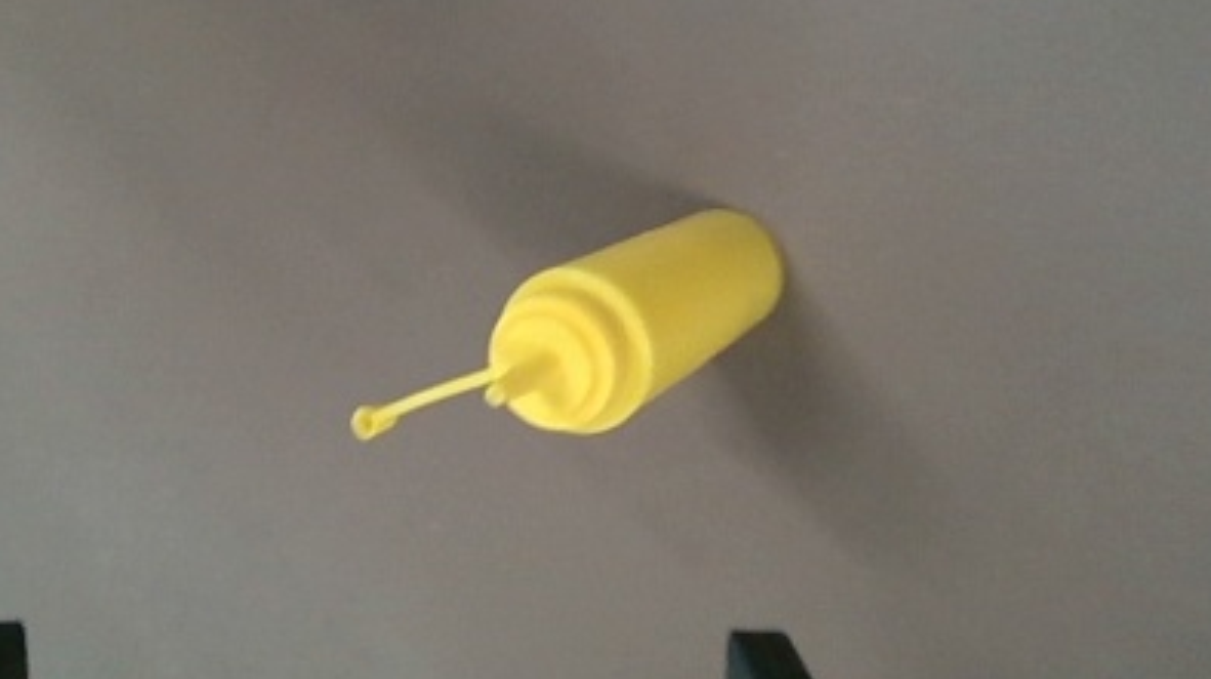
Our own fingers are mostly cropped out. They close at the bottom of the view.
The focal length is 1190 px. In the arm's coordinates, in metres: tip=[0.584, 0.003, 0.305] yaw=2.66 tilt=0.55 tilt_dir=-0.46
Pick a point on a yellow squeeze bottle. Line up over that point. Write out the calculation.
Yellow squeeze bottle: pixel (613, 327)
Where the gripper would land: (874, 296)
Offset right in the picture ≈ -0.036 m
Offset up in the picture ≈ 0.014 m, ignoring height (the point only appears below the landing spot because of the viewpoint)
Picture right, in the arm's axes = (cos(yaw), sin(yaw)) = (cos(2.66), sin(2.66)) = (-0.886, 0.463)
Picture up, in the arm's axes = (-sin(yaw), cos(yaw)) = (-0.463, -0.886)
Move = offset right · picture right + offset up · picture up = -0.036 · (-0.886, 0.463) + 0.014 · (-0.463, -0.886) = (0.025, -0.029) m
New position = tip + move = (0.584, 0.003) + (0.025, -0.029) = (0.609, -0.026) m
Length of the move = √(0.025² + (-0.029)²) = 0.038 m
Lined up before the move (within 0.02 m)? 0.038 ≥ 0.02, so no
